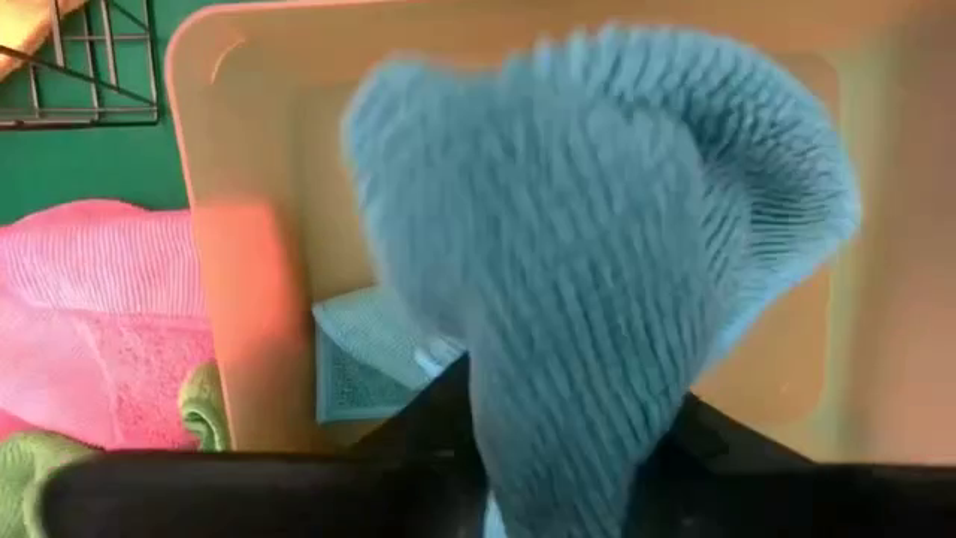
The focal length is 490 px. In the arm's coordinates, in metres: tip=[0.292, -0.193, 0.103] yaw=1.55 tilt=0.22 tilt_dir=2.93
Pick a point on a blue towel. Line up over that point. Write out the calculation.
Blue towel: at (599, 256)
Going straight down, the gripper lands at: (527, 358)
Error right in the image ~ 0.004 m
Error up in the image ~ 0.026 m
Image right, in the arm's axes = (cos(yaw), sin(yaw)) = (cos(1.55), sin(1.55)) = (0.021, 1.000)
Image up, in the arm's axes = (-sin(yaw), cos(yaw)) = (-1.000, 0.021)
Move = error right * image right + error up * image up = 0.004 * (0.021, 1.000) + 0.026 * (-1.000, 0.021) = (-0.026, 0.005) m
Target = tip + move = (0.292, -0.193) + (-0.026, 0.005) = (0.266, -0.188) m
Length of the move = sqrt((-0.026)**2 + 0.005**2) = 0.026 m
Already lined up (within 0.02 m)? 0.026 >= 0.02, so no
